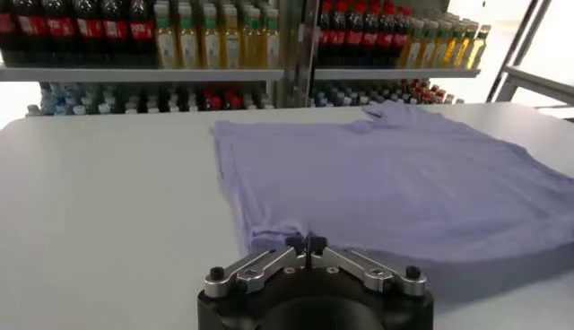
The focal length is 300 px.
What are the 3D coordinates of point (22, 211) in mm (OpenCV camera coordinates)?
(-286, 44, 317)

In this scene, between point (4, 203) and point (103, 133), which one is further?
point (103, 133)

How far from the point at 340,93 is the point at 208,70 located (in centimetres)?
58.8

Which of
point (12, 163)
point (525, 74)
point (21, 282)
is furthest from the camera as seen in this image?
point (525, 74)

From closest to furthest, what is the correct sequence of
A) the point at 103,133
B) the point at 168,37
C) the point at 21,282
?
the point at 21,282 < the point at 103,133 < the point at 168,37

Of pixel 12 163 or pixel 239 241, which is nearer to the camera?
pixel 239 241

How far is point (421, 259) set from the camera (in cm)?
29.0

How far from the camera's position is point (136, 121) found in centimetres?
51.1

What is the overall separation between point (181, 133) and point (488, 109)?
72.2 centimetres

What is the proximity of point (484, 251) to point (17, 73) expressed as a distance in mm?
1197

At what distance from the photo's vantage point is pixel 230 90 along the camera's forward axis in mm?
1196

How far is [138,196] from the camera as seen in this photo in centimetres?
35.3

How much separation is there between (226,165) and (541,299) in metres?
0.382

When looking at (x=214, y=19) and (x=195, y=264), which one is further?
(x=214, y=19)

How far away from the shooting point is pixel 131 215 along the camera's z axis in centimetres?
32.7

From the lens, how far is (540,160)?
527mm

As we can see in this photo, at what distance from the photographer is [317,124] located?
0.557m

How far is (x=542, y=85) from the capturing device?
3.767 ft

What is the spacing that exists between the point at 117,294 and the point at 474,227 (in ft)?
1.219

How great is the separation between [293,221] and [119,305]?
17.7 cm

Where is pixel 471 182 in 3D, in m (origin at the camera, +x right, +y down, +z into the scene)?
(0.267, 0.018, 0.426)

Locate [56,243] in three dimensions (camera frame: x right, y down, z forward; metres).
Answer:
(-0.226, 0.072, 0.287)

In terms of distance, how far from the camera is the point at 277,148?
47.2cm
